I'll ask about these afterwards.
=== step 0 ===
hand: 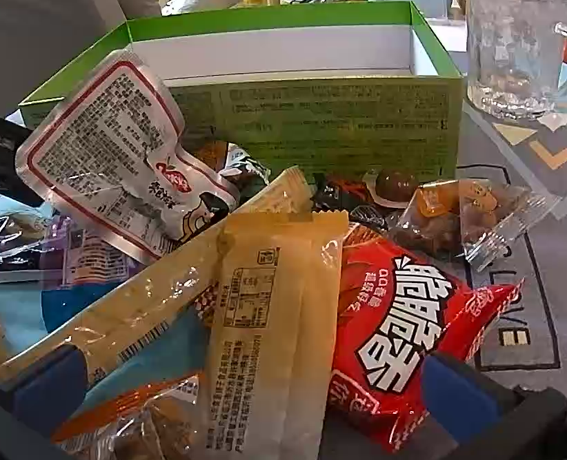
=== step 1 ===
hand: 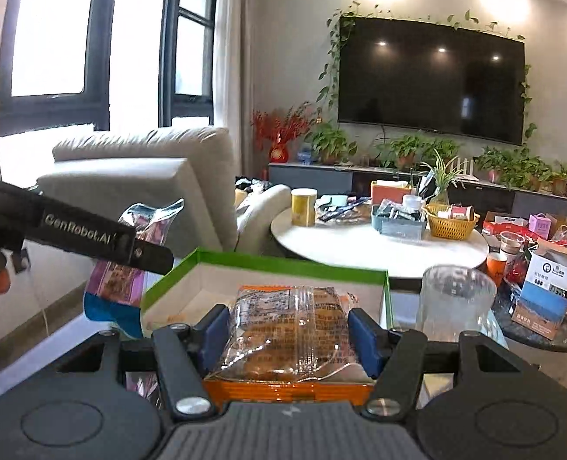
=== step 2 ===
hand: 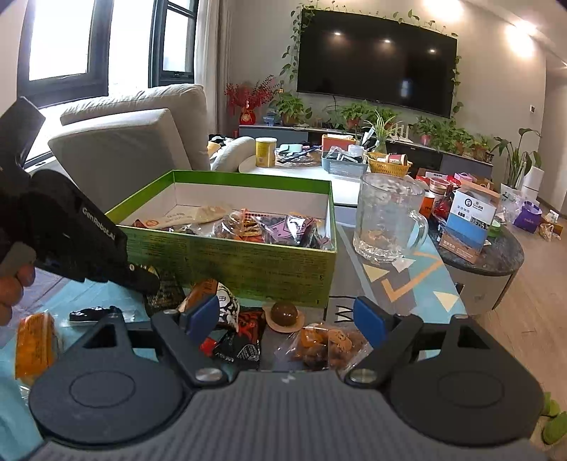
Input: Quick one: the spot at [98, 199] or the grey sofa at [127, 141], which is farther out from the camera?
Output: The spot at [98, 199]
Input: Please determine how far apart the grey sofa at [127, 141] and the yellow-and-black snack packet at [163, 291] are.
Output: About 56.2 centimetres
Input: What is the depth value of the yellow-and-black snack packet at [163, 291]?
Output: About 22.8 centimetres
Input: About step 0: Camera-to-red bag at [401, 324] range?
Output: About 17.9 centimetres
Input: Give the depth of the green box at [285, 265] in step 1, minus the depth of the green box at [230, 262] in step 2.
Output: 19.6 centimetres
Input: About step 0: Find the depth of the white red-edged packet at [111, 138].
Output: About 20.0 centimetres
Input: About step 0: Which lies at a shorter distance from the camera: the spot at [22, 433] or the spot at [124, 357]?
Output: The spot at [22, 433]
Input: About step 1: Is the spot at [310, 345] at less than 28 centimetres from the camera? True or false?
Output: True
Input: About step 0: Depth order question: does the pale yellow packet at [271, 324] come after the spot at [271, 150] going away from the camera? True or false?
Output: False
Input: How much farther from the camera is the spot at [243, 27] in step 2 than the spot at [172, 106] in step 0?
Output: 178.8 centimetres
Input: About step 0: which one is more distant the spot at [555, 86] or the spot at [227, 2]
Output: The spot at [227, 2]
